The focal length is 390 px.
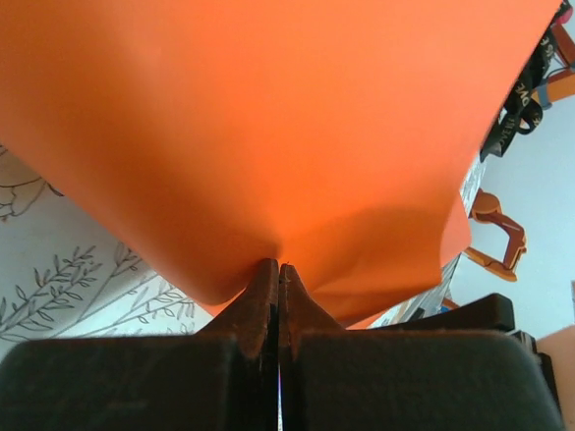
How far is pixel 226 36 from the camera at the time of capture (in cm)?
10.5

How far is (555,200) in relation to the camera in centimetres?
65.2

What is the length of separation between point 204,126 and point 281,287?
0.171 ft

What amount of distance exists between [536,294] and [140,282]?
2.599 feet

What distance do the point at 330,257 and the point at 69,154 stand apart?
0.391ft

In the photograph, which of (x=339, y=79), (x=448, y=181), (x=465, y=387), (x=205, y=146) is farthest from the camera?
(x=448, y=181)

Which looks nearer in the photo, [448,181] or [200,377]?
[200,377]

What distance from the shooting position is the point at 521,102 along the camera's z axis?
0.476m

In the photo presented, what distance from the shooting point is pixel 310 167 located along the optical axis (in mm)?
149

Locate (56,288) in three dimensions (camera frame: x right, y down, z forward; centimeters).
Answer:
(-6.4, 2.0, 10.4)

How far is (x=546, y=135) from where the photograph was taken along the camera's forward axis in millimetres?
630

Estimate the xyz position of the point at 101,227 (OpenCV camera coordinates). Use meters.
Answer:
(-0.053, 0.003, 0.108)

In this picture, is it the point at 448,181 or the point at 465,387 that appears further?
the point at 448,181

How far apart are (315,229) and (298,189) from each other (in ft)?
0.074

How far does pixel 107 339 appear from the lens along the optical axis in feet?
0.109

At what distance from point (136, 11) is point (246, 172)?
5.7 centimetres

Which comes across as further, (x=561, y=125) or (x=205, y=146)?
(x=561, y=125)

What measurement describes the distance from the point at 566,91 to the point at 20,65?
72.3 centimetres

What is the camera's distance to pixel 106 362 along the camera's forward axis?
0.032 meters

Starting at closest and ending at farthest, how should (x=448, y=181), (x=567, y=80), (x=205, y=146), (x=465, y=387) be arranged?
1. (x=465, y=387)
2. (x=205, y=146)
3. (x=448, y=181)
4. (x=567, y=80)

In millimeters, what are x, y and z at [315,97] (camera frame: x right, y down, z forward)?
(10, -42, 137)

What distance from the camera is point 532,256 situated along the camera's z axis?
2.308 feet

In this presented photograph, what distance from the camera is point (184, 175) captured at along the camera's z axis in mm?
112
